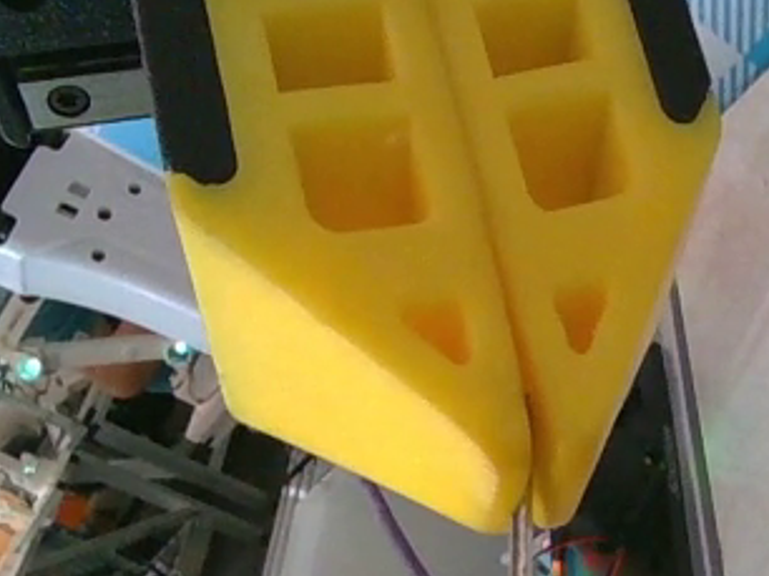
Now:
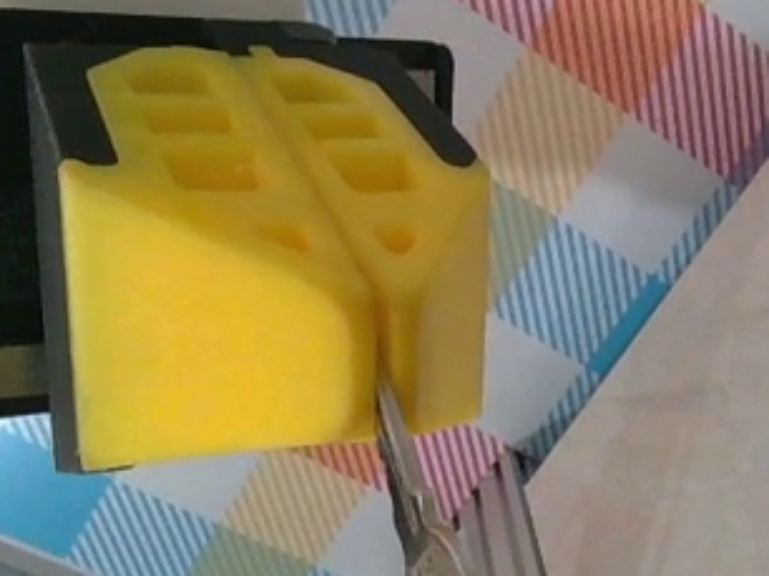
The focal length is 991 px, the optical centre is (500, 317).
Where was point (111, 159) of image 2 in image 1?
moved
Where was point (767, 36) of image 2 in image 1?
out of view
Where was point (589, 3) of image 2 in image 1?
out of view
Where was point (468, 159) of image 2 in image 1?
moved
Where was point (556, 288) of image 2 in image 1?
out of view
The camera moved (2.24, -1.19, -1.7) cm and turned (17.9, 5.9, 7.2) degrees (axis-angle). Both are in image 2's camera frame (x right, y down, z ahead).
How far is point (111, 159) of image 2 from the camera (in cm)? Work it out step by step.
In image 1: it moved, so can't triangulate
Estimated depth ~ 10.4 cm
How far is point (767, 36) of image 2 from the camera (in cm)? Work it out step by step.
In image 1: out of view, so can't triangulate
Estimated depth ~ 67.4 cm
